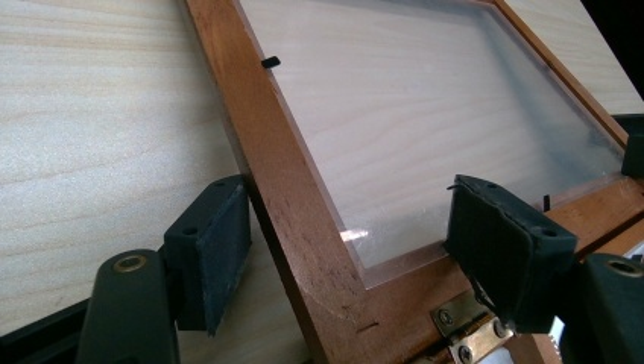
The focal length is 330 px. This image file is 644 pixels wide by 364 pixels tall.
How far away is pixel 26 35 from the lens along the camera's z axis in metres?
0.110

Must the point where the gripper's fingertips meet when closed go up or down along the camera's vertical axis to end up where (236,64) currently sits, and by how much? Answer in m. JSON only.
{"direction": "up", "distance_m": 0.044}

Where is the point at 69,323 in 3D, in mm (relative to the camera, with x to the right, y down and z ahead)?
(-47, 26, 61)

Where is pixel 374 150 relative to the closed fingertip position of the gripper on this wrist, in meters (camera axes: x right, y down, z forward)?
(0.017, -0.023, 0.052)

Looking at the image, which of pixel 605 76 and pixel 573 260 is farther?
pixel 605 76

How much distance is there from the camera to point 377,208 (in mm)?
152

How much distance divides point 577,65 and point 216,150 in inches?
15.74

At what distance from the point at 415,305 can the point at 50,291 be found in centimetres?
9.8

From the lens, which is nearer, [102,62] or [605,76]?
[102,62]

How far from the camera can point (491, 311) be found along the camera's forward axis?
8.5 cm

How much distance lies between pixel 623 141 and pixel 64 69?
0.295m

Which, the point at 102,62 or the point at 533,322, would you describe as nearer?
the point at 533,322

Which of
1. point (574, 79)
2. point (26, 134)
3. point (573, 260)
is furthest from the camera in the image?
point (574, 79)

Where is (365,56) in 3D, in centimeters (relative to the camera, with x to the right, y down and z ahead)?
(2.5, -7.2, 18.8)

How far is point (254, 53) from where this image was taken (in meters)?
0.102

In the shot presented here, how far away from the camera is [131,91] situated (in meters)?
0.119

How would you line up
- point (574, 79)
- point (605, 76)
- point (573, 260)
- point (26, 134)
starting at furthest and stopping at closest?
1. point (605, 76)
2. point (574, 79)
3. point (26, 134)
4. point (573, 260)

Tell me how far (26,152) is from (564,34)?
47.4 centimetres

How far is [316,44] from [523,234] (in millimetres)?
143

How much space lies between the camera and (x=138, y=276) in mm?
62

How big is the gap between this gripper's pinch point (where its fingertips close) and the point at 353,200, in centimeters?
3.4

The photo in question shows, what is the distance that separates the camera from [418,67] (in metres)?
0.210

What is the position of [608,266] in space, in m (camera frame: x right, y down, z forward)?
(0.054, 0.016, 0.061)

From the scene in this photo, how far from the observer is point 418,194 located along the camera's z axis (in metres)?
0.168

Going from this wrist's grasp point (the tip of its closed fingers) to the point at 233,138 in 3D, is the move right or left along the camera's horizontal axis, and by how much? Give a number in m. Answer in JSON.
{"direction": "left", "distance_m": 0.034}

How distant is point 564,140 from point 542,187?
0.074 m

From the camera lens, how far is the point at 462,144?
7.92 inches
